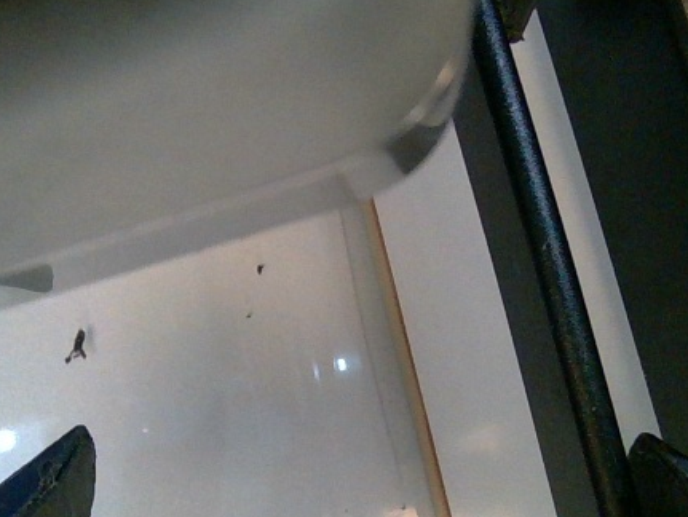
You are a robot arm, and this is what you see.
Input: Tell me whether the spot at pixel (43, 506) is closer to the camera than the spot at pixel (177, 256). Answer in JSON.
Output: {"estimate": true}
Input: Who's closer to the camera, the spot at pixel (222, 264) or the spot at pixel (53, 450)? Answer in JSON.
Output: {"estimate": "spot at pixel (53, 450)"}
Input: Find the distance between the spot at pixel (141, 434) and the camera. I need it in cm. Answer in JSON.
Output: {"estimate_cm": 22.3}
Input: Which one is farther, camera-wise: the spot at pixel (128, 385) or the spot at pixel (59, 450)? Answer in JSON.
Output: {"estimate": "spot at pixel (128, 385)"}
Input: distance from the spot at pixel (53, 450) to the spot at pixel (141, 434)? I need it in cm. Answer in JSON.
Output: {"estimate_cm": 14.4}
